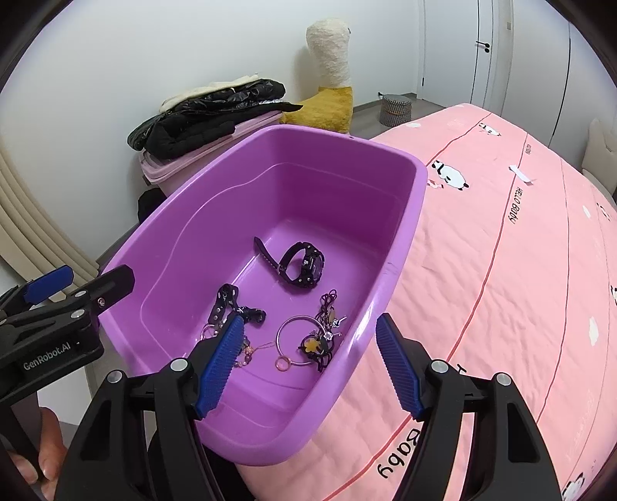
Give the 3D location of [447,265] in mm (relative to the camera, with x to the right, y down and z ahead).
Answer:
(243, 5, 371)

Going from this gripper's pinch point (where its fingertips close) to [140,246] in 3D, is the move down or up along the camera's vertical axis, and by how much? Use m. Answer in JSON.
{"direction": "up", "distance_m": 0.055}

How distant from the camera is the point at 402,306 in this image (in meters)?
0.34

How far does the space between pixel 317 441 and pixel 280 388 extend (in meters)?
0.09

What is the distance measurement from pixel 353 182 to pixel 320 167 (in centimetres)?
5.6

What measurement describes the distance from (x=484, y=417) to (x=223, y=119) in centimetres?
108.6

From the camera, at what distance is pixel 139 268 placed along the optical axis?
21.9cm

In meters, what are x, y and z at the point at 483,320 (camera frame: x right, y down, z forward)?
(0.290, 0.096, 0.309)

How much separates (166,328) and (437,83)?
3.21m

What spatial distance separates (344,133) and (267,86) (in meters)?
0.72

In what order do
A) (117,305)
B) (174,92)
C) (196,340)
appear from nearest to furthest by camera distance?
(117,305) → (196,340) → (174,92)

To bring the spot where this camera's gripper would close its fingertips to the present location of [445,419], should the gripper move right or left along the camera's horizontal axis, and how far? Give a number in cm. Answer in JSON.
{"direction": "right", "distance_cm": 4.0}

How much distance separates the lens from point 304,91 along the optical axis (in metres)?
1.45

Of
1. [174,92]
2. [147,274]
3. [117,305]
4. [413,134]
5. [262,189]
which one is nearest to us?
[117,305]

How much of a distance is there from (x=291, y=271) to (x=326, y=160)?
0.18 m

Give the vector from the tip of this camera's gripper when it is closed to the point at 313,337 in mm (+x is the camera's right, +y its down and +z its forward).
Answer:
(3, 68, 192)

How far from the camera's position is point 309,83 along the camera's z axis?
4.631 feet

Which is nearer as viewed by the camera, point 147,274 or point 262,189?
point 147,274

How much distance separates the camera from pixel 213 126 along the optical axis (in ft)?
2.60

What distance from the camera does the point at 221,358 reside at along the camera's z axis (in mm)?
89

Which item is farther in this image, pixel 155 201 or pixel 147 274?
pixel 155 201

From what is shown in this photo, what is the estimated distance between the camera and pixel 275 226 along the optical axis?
437mm

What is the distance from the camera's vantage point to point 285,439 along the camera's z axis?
0.11 metres

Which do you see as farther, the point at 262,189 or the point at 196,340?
the point at 262,189

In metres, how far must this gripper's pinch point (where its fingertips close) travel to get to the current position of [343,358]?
0.03

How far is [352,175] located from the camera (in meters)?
0.32

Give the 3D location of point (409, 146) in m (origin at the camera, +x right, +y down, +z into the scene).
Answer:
(0.291, -0.339, 0.588)
